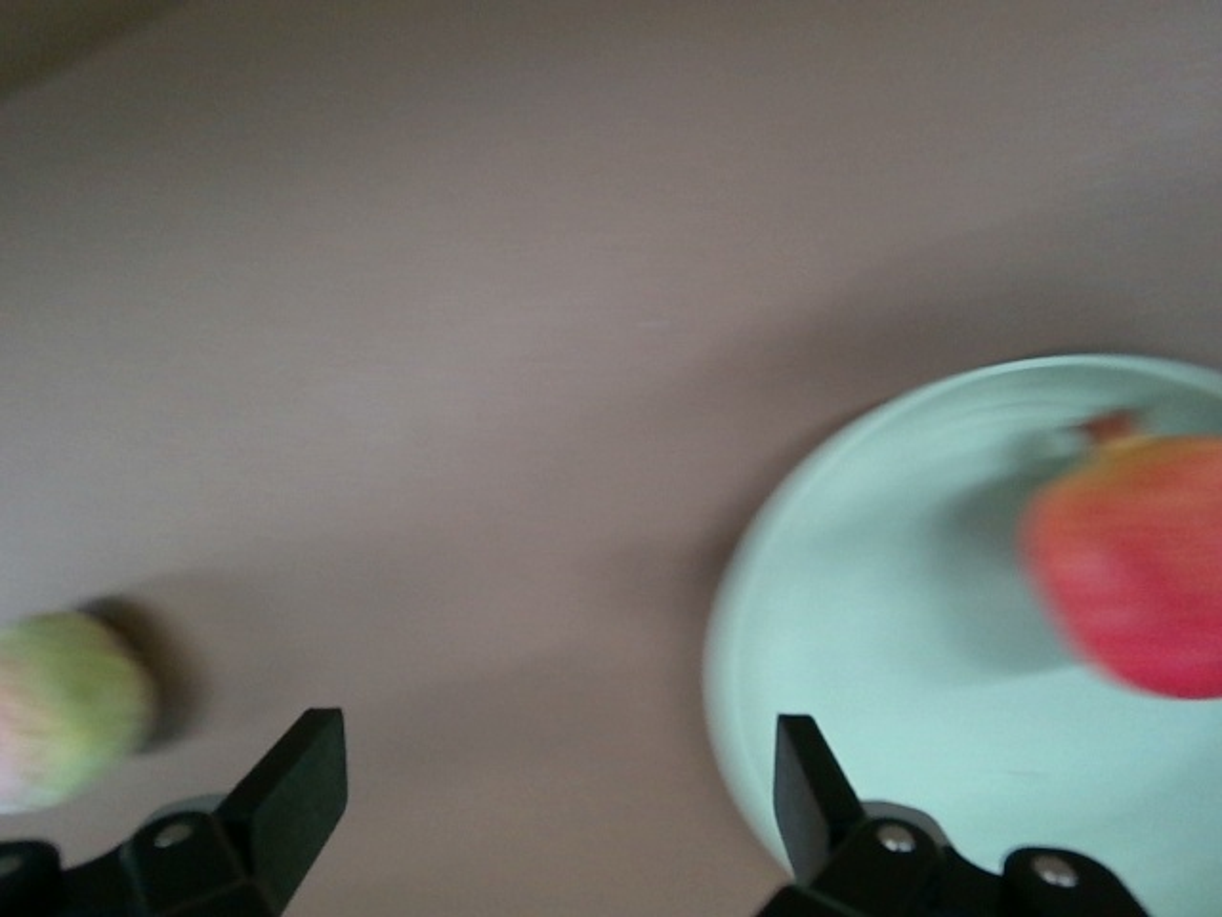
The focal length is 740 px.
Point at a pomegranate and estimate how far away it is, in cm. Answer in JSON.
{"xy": [1133, 558], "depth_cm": 21.9}
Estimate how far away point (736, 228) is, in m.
0.27
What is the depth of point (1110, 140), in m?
0.25
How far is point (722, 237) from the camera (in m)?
0.28
